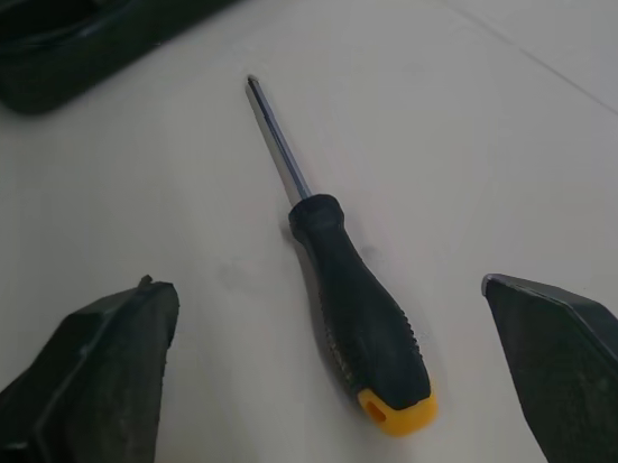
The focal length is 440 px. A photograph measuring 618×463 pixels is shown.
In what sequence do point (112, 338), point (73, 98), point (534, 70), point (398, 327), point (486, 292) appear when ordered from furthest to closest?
point (534, 70) → point (73, 98) → point (398, 327) → point (486, 292) → point (112, 338)

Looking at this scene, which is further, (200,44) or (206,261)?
(200,44)

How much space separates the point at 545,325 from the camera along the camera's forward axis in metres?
0.08

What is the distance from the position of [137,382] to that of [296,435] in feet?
0.24

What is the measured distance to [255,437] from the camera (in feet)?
0.43

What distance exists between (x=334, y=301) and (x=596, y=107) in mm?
167

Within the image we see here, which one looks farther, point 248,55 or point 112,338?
point 248,55

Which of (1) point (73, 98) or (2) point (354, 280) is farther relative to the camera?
(1) point (73, 98)

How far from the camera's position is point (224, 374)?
0.14m

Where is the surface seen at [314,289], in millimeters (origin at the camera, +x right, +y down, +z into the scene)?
(2, 21, 156)

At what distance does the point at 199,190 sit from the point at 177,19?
0.260ft

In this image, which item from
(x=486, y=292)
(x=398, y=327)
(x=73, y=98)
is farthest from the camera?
(x=73, y=98)

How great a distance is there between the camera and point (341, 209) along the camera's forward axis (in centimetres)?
16.0

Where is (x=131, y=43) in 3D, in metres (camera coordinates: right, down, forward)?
(-0.072, -0.077, 0.180)

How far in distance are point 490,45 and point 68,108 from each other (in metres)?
0.20

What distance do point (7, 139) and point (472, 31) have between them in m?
0.22

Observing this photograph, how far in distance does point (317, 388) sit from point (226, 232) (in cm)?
6.4

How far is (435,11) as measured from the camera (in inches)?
9.15

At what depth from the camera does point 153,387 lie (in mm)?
80

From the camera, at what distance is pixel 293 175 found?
0.18 m

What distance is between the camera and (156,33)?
0.19 m

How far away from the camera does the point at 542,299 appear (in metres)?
0.08

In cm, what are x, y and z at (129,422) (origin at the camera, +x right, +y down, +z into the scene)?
(-2.8, 3.0, 6.8)
